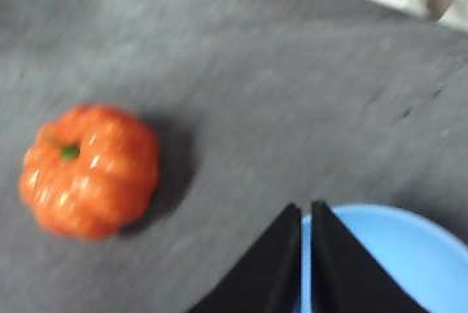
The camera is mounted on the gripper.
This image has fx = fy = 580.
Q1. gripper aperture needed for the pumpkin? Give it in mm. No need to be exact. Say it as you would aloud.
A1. Seventy-nine millimetres

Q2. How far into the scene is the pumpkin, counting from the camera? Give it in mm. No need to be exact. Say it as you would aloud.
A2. Three hundred forty millimetres

